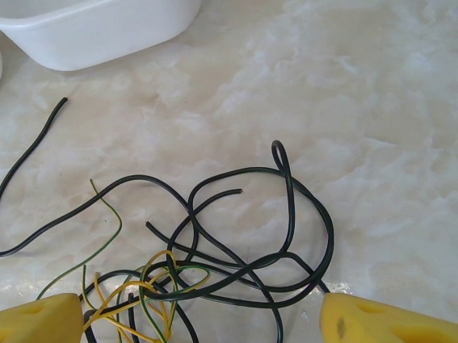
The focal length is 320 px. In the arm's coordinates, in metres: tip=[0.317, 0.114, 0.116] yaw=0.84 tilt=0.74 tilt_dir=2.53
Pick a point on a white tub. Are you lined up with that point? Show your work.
White tub: at (67, 31)
Spot straight below the gripper: (218, 295)
Error right in the image ~ -0.088 m
Error up in the image ~ 0.155 m
Image right, in the arm's axes = (cos(yaw), sin(yaw)) = (cos(0.84), sin(0.84)) = (0.667, 0.745)
Image up, in the arm's axes = (-sin(yaw), cos(yaw)) = (-0.745, 0.667)
Move = error right * image right + error up * image up = -0.088 * (0.667, 0.745) + 0.155 * (-0.745, 0.667) = (-0.174, 0.038) m
New position = tip + move = (0.317, 0.114) + (-0.174, 0.038) = (0.143, 0.152) m
Length of the move = sqrt((-0.174)**2 + 0.038**2) = 0.178 m
Lined up (within 0.02 m)? 0.178 >= 0.02, so no
